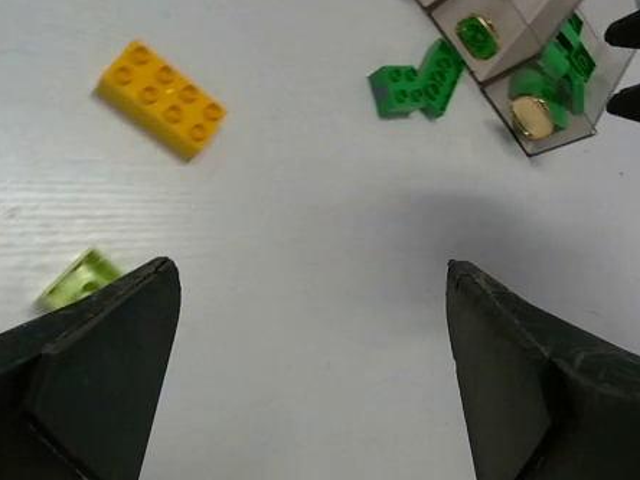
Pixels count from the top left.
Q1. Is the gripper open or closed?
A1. The gripper is open.

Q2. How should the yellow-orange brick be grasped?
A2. Gently, across its two long sides.

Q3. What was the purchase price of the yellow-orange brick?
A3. The photo cannot show that.

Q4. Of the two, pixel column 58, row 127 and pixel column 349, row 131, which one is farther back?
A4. Pixel column 349, row 131 is the more distant one.

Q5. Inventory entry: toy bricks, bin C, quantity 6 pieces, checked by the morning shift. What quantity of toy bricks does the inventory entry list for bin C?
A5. 6 pieces

